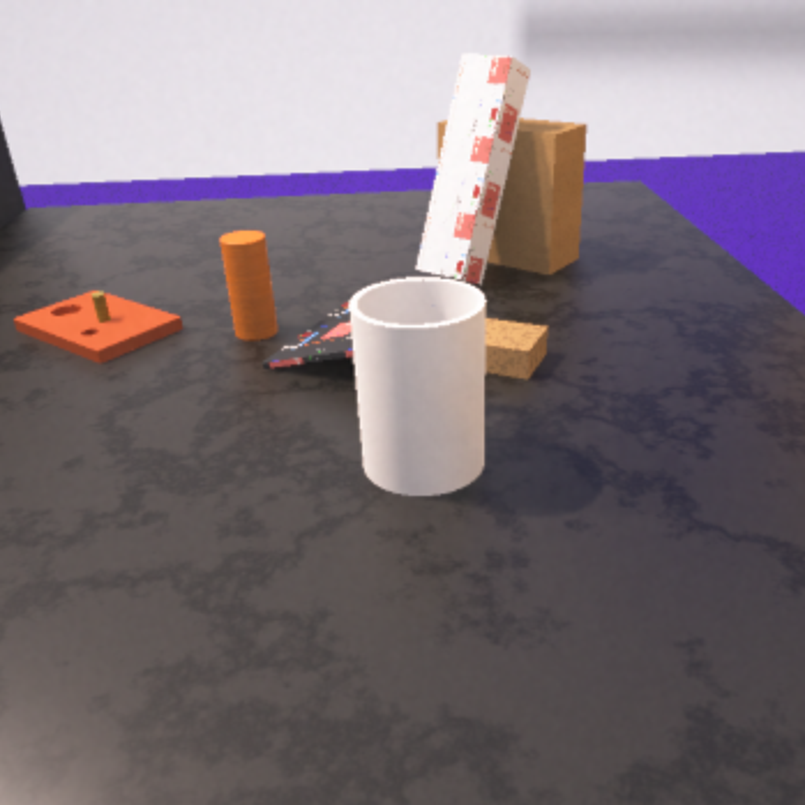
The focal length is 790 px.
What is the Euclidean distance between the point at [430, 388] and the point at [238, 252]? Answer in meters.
0.236 metres

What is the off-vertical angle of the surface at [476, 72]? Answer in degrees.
24 deg

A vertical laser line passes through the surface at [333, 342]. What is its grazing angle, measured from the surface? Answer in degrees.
74 deg

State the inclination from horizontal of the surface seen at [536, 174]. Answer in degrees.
90 deg

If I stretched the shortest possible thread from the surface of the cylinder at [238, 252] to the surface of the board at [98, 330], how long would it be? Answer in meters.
0.043 metres

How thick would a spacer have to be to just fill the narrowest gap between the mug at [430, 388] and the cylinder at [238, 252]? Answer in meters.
0.164 metres

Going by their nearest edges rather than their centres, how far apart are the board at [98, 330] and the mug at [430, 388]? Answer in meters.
0.227 metres

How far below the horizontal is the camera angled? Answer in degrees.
29 deg

